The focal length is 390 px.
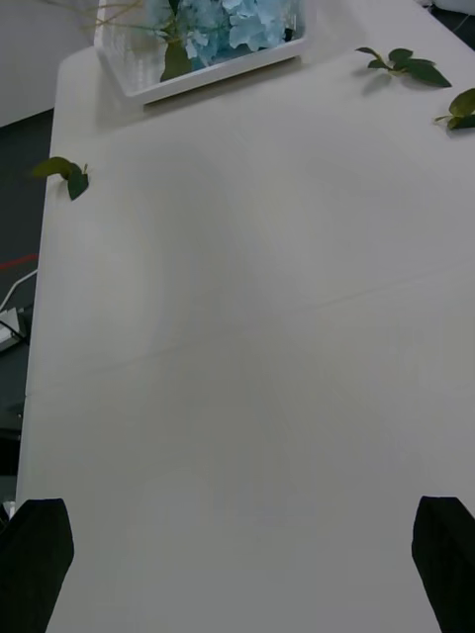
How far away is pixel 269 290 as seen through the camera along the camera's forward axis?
457mm

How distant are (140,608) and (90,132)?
75.2cm

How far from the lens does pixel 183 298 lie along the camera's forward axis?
481 millimetres

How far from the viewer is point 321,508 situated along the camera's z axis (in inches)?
13.09

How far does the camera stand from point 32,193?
2002 millimetres

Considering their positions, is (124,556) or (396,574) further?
(124,556)

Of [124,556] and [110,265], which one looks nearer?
[124,556]

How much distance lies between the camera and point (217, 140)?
0.625 m

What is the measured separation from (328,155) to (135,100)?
1.239 feet

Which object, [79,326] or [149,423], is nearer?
[149,423]

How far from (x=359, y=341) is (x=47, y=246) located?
475 mm

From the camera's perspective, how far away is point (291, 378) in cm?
39.7

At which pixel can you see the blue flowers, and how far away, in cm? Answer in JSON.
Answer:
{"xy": [232, 22], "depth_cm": 64.7}

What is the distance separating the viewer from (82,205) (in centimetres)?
62.4

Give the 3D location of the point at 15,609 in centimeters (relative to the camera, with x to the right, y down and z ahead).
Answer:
(-4.3, 5.8, 7.7)

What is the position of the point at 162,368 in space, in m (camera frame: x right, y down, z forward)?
(-0.078, 0.057, 0.438)

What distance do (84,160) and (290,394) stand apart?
566 mm

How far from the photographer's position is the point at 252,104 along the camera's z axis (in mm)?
655
